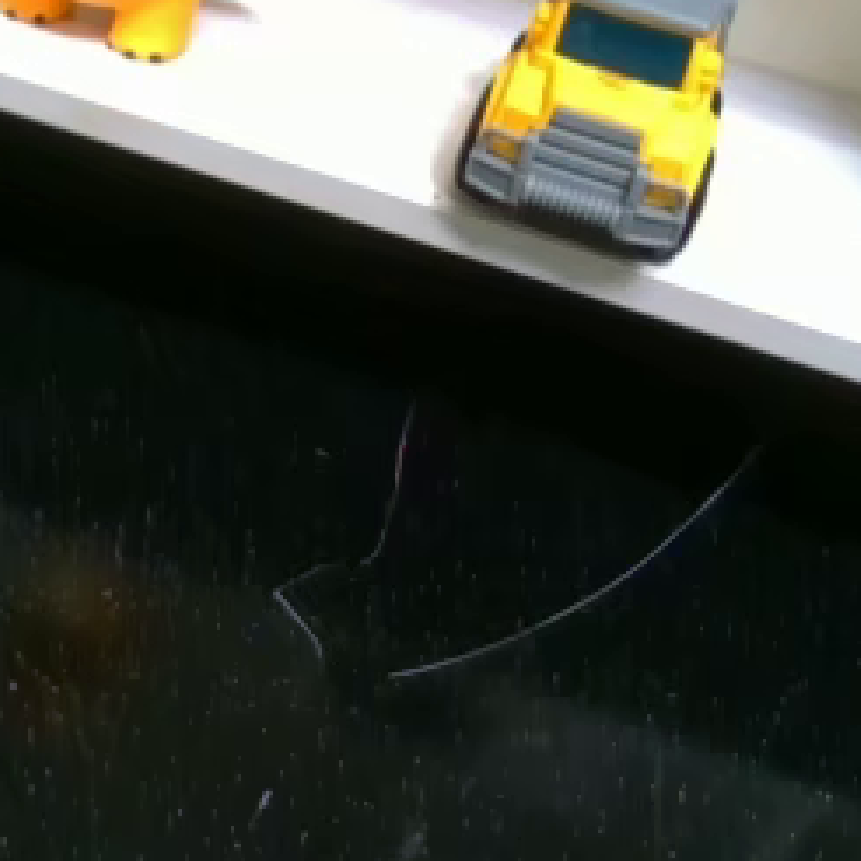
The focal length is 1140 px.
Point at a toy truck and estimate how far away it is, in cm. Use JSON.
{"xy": [586, 155], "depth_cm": 26.6}
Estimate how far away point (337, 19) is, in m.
0.400
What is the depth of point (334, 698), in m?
0.281
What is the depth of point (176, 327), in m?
0.393
